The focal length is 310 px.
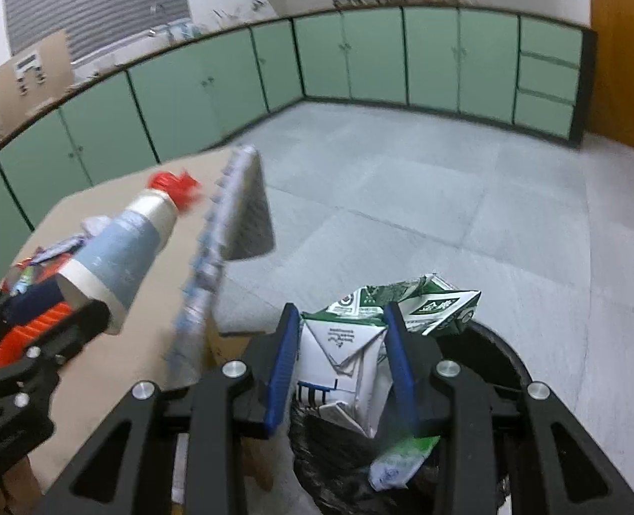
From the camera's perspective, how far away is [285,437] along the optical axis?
1.980 feet

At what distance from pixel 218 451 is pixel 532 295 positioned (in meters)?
0.935

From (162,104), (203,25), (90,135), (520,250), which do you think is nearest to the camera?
(520,250)

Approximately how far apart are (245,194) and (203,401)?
391mm

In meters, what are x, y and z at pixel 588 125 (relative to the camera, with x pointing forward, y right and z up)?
(1.379, 1.910, 0.909)

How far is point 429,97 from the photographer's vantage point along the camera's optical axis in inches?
66.14

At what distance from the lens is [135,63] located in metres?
1.204

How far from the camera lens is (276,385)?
3.14 inches

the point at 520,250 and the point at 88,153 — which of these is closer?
the point at 520,250

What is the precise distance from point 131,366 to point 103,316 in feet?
0.409

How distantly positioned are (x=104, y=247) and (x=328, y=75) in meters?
2.334

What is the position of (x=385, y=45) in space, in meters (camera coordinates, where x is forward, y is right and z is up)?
(1.600, 0.419, 1.358)

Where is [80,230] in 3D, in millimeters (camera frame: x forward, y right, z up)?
(419, -415, 37)

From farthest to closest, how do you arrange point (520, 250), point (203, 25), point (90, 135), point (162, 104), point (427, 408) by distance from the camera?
point (203, 25)
point (162, 104)
point (90, 135)
point (520, 250)
point (427, 408)

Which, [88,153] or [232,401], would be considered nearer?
[232,401]

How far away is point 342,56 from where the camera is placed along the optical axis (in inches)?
72.35

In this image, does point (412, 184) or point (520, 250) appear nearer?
point (520, 250)

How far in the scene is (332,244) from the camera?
41.01 inches

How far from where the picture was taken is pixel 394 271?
2.977ft

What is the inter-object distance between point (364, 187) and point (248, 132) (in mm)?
1177

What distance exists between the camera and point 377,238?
102.1 cm

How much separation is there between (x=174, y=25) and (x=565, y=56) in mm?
2588

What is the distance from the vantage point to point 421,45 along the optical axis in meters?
1.461
